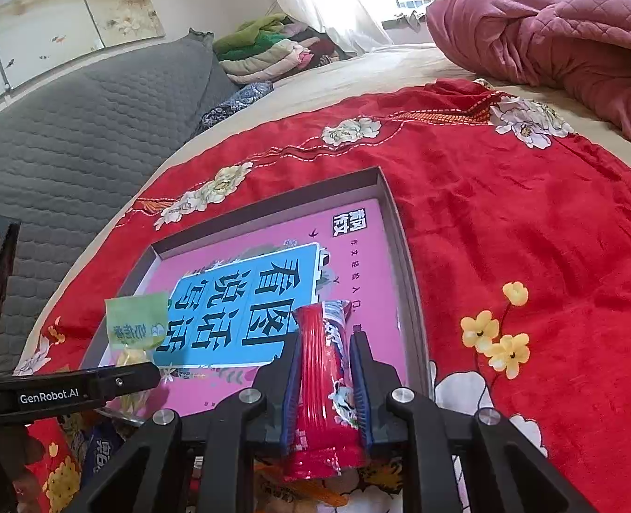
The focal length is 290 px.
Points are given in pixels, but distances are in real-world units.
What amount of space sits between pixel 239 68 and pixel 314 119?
4.681ft

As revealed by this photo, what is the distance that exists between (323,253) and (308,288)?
3.6 cm

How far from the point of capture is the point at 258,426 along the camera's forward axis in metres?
0.07

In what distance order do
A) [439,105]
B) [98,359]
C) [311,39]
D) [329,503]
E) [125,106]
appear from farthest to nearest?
[311,39] > [125,106] > [439,105] > [98,359] > [329,503]

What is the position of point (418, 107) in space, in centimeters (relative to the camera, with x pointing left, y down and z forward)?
(-15.5, -23.0, 37.6)

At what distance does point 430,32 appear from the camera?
50.9cm

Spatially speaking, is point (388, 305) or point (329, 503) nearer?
point (329, 503)

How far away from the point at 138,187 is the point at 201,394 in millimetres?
895

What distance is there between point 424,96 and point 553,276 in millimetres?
347

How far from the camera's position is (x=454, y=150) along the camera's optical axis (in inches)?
10.42

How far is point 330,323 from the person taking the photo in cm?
11.5

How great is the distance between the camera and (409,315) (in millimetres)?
149

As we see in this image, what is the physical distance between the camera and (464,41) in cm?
43.1

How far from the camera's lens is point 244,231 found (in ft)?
1.01

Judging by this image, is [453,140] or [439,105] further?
[439,105]

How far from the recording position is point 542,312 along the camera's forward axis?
0.411 ft

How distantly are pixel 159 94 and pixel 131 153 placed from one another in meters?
0.37

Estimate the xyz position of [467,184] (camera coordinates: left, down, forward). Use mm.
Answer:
(-129, -63, 216)

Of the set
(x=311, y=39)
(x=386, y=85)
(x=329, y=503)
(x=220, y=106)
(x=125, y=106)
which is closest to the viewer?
(x=329, y=503)

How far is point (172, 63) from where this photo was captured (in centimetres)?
105.4

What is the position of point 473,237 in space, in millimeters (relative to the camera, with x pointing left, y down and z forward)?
(-108, -14, 174)

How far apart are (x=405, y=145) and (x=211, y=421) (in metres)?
0.34

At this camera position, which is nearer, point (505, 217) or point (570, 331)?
point (570, 331)
